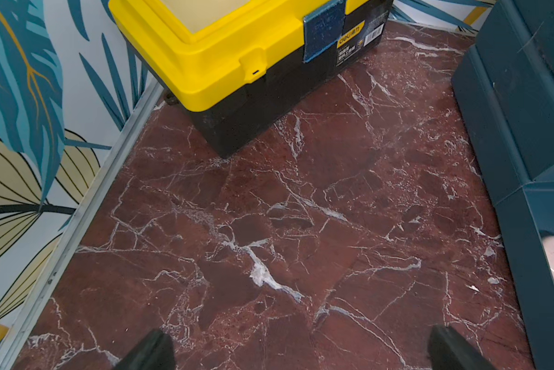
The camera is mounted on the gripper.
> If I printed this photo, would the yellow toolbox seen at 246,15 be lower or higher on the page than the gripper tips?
higher
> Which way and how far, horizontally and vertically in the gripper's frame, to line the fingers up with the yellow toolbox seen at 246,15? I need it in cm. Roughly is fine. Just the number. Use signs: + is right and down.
(-5, -7)
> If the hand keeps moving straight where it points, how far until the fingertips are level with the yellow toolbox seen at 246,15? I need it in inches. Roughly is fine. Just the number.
10
